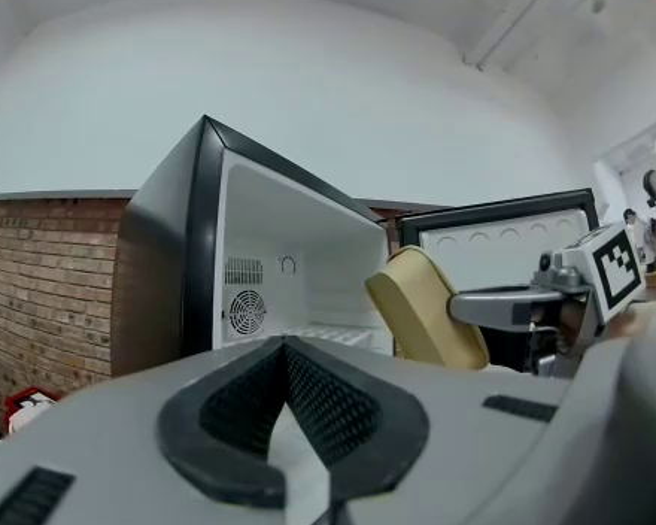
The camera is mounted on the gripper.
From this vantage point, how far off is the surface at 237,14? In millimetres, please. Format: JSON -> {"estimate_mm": 752}
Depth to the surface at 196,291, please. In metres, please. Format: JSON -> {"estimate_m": 0.122}
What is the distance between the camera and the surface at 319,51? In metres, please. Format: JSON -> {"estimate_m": 0.890}
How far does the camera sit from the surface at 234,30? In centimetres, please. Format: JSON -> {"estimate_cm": 74.3}
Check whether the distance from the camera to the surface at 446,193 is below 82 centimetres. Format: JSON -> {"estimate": false}
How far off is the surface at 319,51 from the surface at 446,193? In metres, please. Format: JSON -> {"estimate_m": 0.996}
